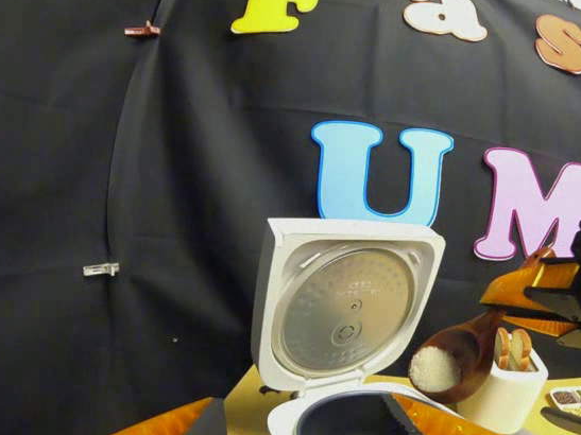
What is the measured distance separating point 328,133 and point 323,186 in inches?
5.70

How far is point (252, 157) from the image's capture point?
803 millimetres

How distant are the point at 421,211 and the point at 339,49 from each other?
507mm

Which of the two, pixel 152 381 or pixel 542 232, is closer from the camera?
pixel 542 232

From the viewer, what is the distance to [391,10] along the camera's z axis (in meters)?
0.75

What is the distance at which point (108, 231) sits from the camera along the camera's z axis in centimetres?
79.3

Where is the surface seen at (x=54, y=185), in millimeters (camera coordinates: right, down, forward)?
(-527, -96, 629)

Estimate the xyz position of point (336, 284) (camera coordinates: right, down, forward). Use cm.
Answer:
(5.2, 8.7, 37.6)

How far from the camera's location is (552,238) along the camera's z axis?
2.230ft

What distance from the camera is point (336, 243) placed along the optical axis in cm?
35.4

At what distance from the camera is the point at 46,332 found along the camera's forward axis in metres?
0.59

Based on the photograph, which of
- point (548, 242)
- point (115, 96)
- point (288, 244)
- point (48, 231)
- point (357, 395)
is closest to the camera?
point (288, 244)

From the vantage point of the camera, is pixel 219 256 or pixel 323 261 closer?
pixel 323 261

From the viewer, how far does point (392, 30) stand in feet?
2.46

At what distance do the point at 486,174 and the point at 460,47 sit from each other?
404 millimetres

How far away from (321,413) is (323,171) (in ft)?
1.91

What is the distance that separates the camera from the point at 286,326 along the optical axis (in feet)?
1.20

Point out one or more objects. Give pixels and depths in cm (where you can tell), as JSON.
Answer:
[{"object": "wooden spoon", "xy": [448, 363]}, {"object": "white toaster", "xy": [507, 389], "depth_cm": 41.7}]
